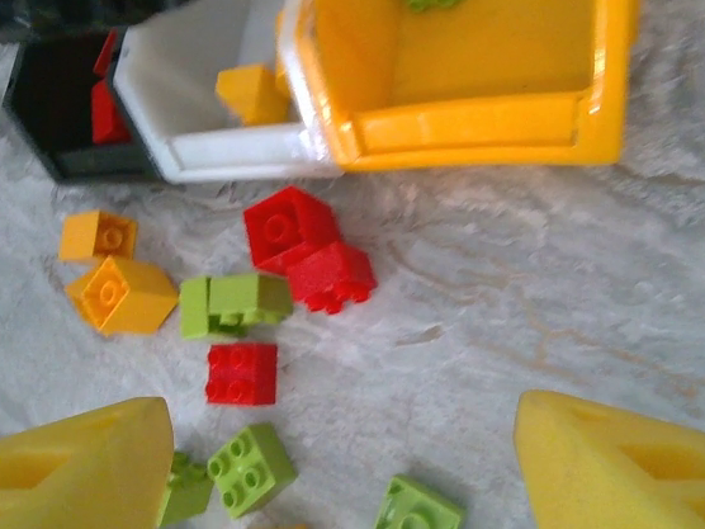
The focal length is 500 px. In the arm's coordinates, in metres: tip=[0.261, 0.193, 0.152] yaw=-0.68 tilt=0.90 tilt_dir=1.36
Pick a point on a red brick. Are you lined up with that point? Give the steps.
Red brick: at (242, 373)
Where the gripper would land if lowered straight down: (509, 404)
Gap right in the picture ≈ -0.126 m
Gap up in the picture ≈ 0.018 m
Picture right, in the arm's axes = (cos(yaw), sin(yaw)) = (cos(-0.68), sin(-0.68)) = (0.778, -0.629)
Picture up, in the arm's axes = (-sin(yaw), cos(yaw)) = (0.629, 0.778)
Move = gap right · picture right + gap up · picture up = -0.126 · (0.778, -0.629) + 0.018 · (0.629, 0.778) = (-0.087, 0.093) m
New position = tip + move = (0.261, 0.193) + (-0.087, 0.093) = (0.174, 0.286) m
Distance to move = √((-0.087)² + 0.093²) = 0.127 m
Lined up (within 0.02 m)? 0.127 ≥ 0.02, so no
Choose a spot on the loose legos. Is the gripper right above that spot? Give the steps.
Loose legos: at (247, 302)
Where the gripper would land if lowered straight down: (509, 404)
Gap right in the picture ≈ -0.113 m
Gap up in the picture ≈ 0.051 m
Picture right, in the arm's axes = (cos(yaw), sin(yaw)) = (cos(-0.68), sin(-0.68)) = (0.778, -0.629)
Picture up, in the arm's axes = (-sin(yaw), cos(yaw)) = (0.629, 0.778)
Move = gap right · picture right + gap up · picture up = -0.113 · (0.778, -0.629) + 0.051 · (0.629, 0.778) = (-0.056, 0.111) m
New position = tip + move = (0.261, 0.193) + (-0.056, 0.111) = (0.205, 0.304) m
Distance to move = √((-0.056)² + 0.111²) = 0.124 m
Lined up (within 0.02 m)? 0.124 ≥ 0.02, so no
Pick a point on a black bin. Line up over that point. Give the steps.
Black bin: at (57, 84)
Where the gripper would land if lowered straight down: (509, 404)
Gap right in the picture ≈ -0.271 m
Gap up in the picture ≈ 0.221 m
Picture right, in the arm's axes = (cos(yaw), sin(yaw)) = (cos(-0.68), sin(-0.68)) = (0.778, -0.629)
Picture up, in the arm's axes = (-sin(yaw), cos(yaw)) = (0.629, 0.778)
Move = gap right · picture right + gap up · picture up = -0.271 · (0.778, -0.629) + 0.221 · (0.629, 0.778) = (-0.072, 0.342) m
New position = tip + move = (0.261, 0.193) + (-0.072, 0.342) = (0.189, 0.535) m
Distance to move = √((-0.072)² + 0.342²) = 0.349 m
Lined up to begin with (within 0.02 m)? 0.349 ≥ 0.02, so no
